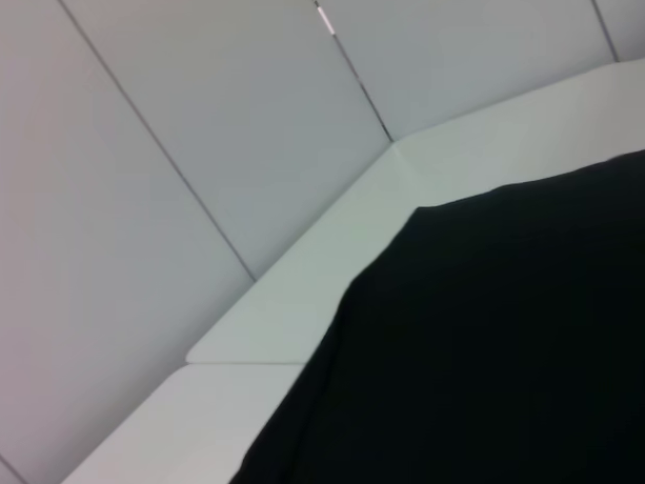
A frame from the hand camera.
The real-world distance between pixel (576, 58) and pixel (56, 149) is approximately 733 mm.
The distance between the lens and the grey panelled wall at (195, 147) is 939 mm.
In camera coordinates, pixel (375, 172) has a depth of 1114 mm.
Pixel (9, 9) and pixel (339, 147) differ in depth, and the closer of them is pixel (9, 9).
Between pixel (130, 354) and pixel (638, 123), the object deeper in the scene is pixel (130, 354).
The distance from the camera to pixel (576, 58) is 937 mm.
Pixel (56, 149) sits 820 mm from the camera.
